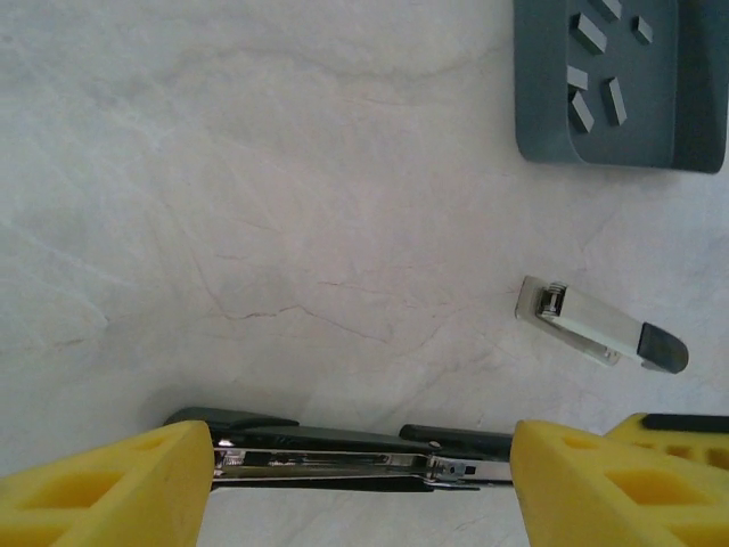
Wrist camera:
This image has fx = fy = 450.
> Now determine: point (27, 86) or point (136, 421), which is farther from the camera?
point (136, 421)
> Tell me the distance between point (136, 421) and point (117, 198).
~8.9 centimeters
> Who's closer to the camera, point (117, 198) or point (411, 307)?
point (117, 198)
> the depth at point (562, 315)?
~29.5 centimeters
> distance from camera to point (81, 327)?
~16.7 centimeters
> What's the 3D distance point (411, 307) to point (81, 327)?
~16.5 centimeters
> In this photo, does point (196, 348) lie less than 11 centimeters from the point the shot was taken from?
nope
